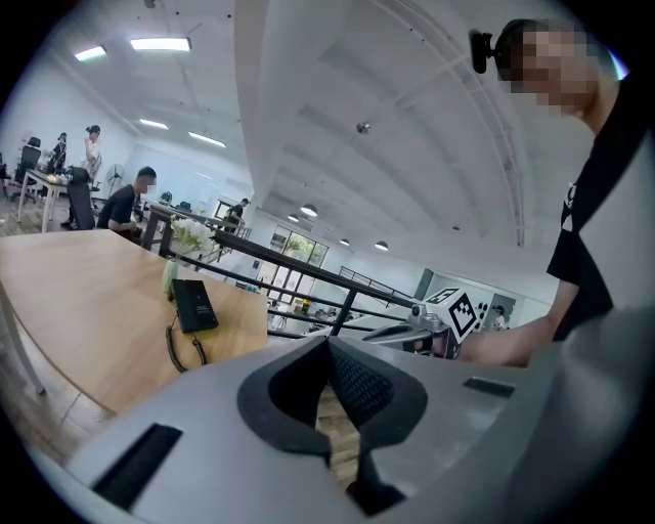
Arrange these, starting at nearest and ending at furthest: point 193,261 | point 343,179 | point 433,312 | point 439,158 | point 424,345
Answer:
point 424,345
point 433,312
point 193,261
point 439,158
point 343,179

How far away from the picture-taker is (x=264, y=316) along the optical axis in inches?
26.16

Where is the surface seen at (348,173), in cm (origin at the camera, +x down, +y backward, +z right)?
(-245.4, -388.5, 60.1)

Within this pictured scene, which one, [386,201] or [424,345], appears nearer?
[424,345]

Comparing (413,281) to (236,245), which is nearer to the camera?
(236,245)

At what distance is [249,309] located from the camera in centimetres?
66.4

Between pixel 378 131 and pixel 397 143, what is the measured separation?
1.481ft

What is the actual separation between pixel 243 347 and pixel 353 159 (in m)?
4.18

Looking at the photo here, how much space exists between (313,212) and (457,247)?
5.16 metres

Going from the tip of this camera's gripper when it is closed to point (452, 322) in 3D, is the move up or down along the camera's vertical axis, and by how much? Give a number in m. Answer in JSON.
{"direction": "down", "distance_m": 0.032}

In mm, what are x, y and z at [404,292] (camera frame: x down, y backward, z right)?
(1185, -5749, 3125)

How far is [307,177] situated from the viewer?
4453mm

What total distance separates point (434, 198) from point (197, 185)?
699.9 centimetres

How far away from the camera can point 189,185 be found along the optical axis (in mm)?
3582

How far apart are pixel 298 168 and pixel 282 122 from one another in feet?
6.71

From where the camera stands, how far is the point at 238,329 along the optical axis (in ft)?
1.62

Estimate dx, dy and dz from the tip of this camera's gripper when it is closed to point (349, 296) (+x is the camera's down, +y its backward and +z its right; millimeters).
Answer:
(238, -1200, 190)

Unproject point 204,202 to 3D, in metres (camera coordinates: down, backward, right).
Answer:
(-1.905, -3.935, -3.839)

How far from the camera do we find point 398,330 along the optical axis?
0.791ft

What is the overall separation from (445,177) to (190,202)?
269.08 inches

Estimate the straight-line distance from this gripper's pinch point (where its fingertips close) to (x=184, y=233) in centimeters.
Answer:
63.8

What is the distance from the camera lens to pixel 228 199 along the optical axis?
4.39 m

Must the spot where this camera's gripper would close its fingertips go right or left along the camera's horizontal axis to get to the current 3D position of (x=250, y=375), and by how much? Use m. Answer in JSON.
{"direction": "left", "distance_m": 0.042}

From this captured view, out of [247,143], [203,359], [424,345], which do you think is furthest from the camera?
[247,143]

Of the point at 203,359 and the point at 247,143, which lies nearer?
the point at 203,359

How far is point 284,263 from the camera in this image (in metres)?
1.01

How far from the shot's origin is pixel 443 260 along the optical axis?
16.887ft
